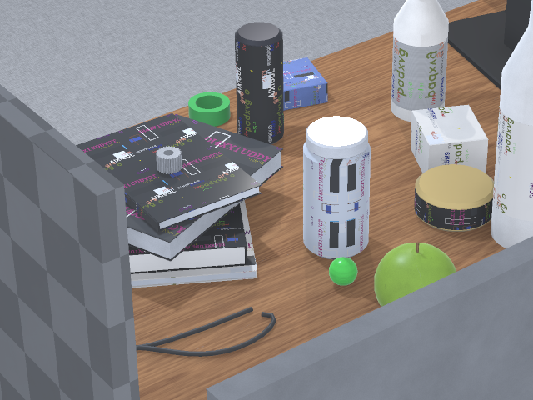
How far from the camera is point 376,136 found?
1871 millimetres

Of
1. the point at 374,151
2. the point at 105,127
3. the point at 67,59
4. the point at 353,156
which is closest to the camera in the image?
the point at 353,156

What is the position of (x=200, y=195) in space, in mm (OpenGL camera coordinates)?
(-67, 5, -1648)

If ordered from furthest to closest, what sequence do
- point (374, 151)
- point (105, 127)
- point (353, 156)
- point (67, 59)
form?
point (67, 59), point (105, 127), point (374, 151), point (353, 156)

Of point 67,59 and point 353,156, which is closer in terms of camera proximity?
point 353,156

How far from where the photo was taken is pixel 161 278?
162.9cm

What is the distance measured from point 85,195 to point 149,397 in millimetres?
487

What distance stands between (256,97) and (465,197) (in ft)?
0.896

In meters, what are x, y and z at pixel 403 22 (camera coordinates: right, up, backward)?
(0.154, 0.200, -1.841)

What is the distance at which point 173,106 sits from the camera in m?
3.279

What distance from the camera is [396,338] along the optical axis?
1063 mm

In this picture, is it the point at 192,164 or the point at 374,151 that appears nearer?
the point at 192,164

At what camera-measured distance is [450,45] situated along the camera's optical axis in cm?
205.4

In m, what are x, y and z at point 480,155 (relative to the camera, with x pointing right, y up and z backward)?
(0.232, 0.048, -1.776)

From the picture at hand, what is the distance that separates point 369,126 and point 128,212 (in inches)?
14.50

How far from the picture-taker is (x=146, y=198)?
1644mm

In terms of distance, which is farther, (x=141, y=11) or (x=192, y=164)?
(x=141, y=11)

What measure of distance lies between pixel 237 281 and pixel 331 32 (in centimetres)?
195.9

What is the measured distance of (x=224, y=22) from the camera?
141.06 inches

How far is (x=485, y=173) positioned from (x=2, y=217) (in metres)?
0.704

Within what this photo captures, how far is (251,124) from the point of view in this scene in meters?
1.837

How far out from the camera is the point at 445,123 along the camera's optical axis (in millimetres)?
1794

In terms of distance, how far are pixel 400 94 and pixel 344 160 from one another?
30.7 cm
